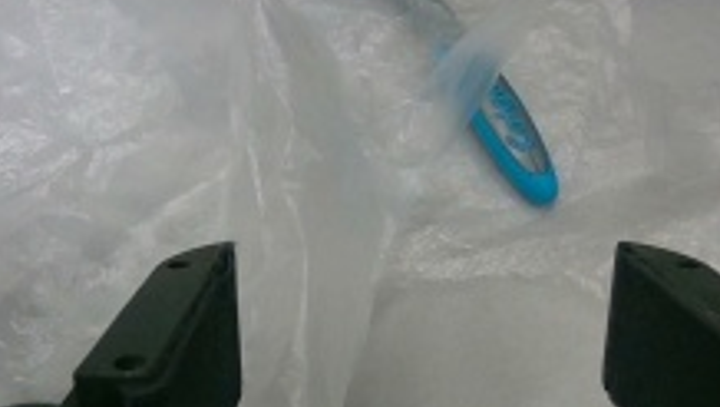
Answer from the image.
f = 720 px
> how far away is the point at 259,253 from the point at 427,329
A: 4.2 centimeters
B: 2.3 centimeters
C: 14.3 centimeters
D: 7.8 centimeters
A
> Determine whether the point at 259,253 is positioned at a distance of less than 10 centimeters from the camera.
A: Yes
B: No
B
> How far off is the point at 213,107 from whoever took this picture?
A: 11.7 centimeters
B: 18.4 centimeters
B
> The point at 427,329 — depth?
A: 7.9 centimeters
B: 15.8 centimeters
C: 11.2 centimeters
B
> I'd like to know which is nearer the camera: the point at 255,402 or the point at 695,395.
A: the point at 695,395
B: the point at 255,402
A
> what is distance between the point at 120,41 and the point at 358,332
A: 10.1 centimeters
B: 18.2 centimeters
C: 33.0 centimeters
A
